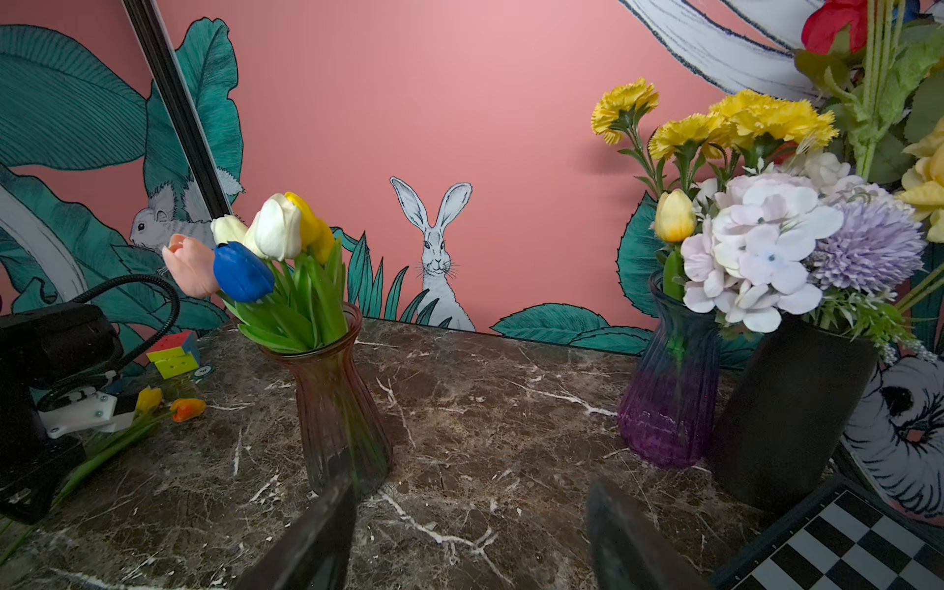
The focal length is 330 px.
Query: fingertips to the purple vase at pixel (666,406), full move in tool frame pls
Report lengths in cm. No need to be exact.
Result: Go 24 cm right, 19 cm down and 24 cm forward.
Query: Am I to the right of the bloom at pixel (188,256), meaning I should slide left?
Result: yep
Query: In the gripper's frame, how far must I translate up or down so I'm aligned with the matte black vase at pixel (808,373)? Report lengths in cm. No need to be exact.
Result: Move 10 cm down.
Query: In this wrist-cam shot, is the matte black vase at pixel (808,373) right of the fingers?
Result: yep
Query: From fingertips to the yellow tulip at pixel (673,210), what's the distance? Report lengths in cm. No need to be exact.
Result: Distance is 31 cm.
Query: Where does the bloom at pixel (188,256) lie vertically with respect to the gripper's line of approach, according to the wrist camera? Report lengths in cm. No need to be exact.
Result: Estimate: 1 cm up.
